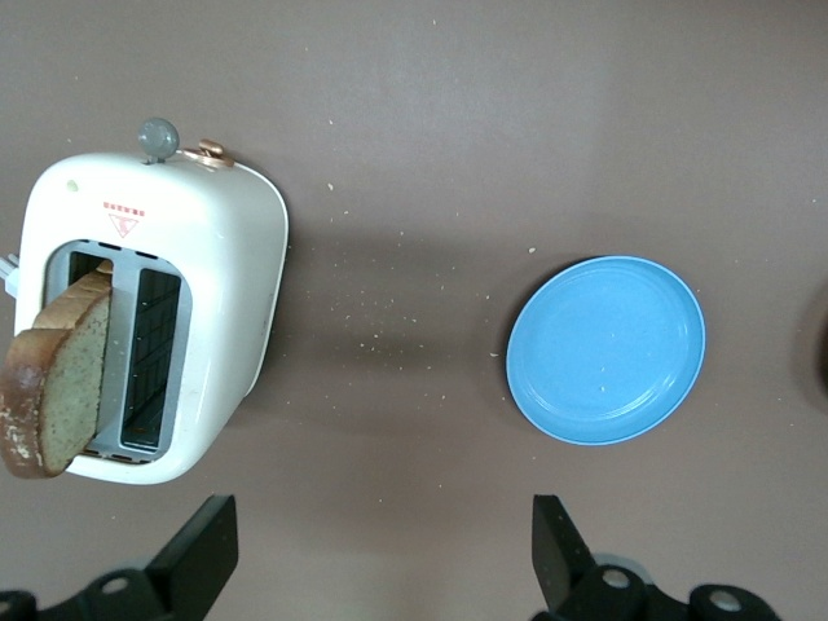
**In which direction, left or right, would the blue plate seen at (604, 355) need to slide to be horizontally centred in this wrist-camera image?**
left

**Does the blue plate seen at (604, 355) measure over 160 mm across? Reply YES or NO.**
YES

**Getting the blue plate seen at (604, 355) to the toaster means moving it which way on screen, right or left?**
left

